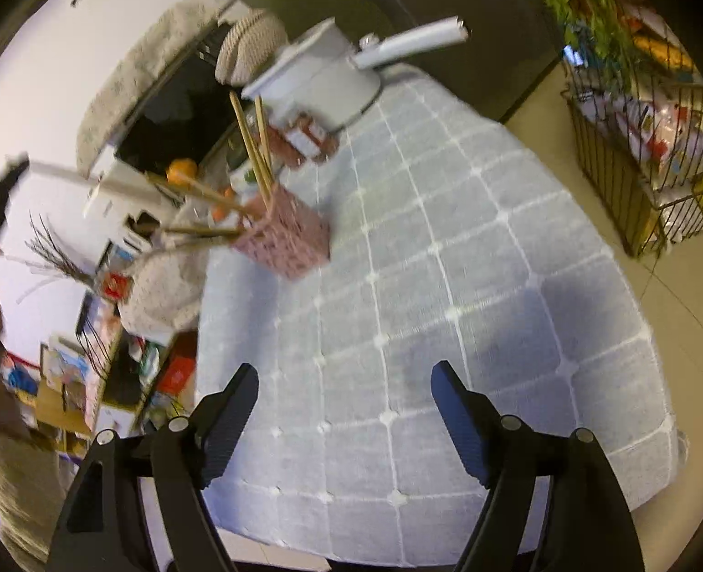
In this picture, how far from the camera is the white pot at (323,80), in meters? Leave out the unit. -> 0.376
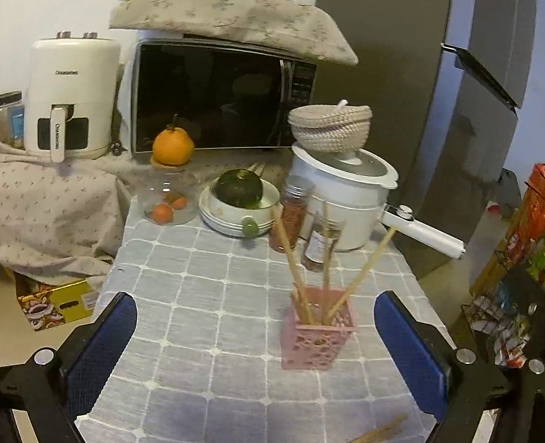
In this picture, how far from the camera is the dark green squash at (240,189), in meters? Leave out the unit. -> 0.587
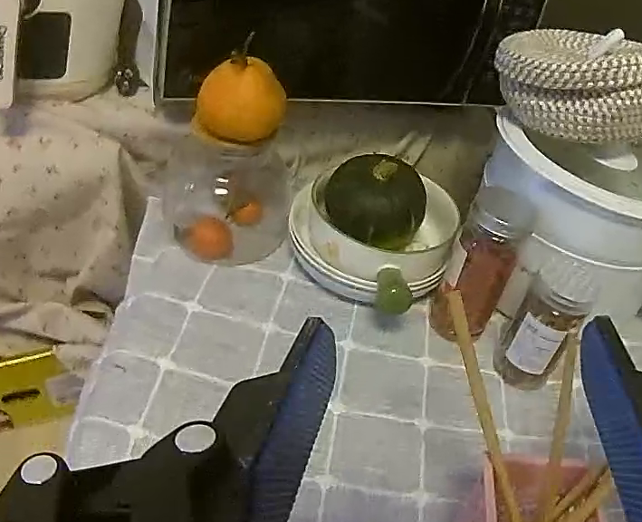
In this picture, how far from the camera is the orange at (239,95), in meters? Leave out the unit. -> 0.466
